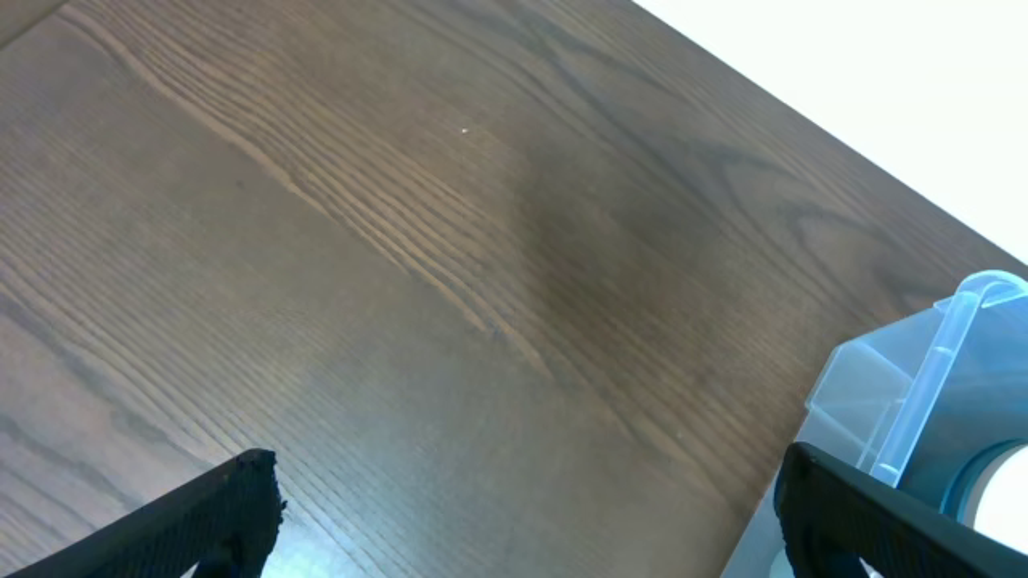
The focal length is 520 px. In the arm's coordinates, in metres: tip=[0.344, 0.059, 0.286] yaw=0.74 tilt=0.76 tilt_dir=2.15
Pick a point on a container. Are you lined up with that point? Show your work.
Container: at (919, 395)
Going straight down, the gripper lands at: (453, 453)
Offset right in the picture ≈ 0.254 m
Offset up in the picture ≈ 0.033 m
Picture right, in the arm's axes = (cos(yaw), sin(yaw)) = (cos(0.74), sin(0.74)) = (0.738, 0.674)
Picture up, in the arm's axes = (-sin(yaw), cos(yaw)) = (-0.674, 0.738)
Move = offset right × picture right + offset up × picture up = 0.254 × (0.738, 0.674) + 0.033 × (-0.674, 0.738) = (0.165, 0.196) m
Target = tip + move = (0.344, 0.059) + (0.165, 0.196) = (0.509, 0.255) m
Length of the move = √(0.165² + 0.196²) = 0.256 m
Lined up (within 0.02 m)? 0.256 ≥ 0.02, so no
